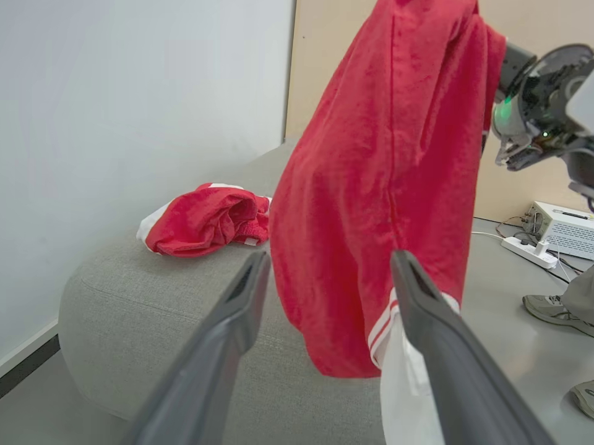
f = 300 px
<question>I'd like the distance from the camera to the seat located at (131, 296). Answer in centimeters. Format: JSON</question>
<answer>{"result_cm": 39.8}</answer>
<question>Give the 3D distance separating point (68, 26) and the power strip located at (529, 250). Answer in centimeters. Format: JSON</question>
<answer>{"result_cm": 166.4}</answer>
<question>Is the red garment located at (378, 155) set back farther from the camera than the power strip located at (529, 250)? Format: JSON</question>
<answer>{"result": false}</answer>
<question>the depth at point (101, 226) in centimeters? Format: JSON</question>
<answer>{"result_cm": 72.5}</answer>
